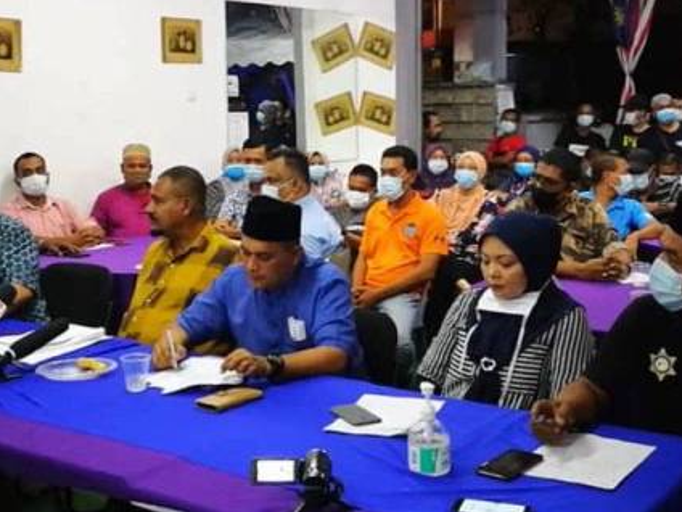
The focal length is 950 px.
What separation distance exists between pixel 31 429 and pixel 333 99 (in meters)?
5.74

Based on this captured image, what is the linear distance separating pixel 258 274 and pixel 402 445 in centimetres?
90

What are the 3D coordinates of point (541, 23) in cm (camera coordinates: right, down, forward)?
(270, -314, 1280)

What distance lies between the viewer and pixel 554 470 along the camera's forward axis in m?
1.93

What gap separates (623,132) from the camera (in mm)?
9167

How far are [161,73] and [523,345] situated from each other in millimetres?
4567

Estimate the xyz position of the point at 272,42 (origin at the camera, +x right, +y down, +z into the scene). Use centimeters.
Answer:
(-52, -163, 725)

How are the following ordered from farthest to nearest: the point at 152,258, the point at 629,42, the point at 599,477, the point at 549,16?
the point at 549,16 → the point at 629,42 → the point at 152,258 → the point at 599,477

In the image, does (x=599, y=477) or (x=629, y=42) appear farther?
(x=629, y=42)

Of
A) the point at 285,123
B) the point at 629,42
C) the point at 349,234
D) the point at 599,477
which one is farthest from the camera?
the point at 629,42

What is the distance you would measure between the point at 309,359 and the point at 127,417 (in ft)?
1.76

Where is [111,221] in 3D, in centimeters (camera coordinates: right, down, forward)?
(-148, -22, 611)

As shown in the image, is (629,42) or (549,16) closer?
(629,42)

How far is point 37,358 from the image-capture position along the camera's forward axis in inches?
112

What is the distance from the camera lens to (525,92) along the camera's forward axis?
1259 cm

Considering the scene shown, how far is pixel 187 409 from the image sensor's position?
238 centimetres

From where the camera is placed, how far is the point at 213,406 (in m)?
2.36

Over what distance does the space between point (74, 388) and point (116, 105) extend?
13.3 feet

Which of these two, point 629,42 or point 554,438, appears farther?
point 629,42

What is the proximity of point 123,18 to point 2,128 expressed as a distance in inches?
46.5

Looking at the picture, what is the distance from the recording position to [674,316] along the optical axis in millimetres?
2318

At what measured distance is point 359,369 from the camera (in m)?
2.87

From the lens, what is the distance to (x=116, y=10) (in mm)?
6235
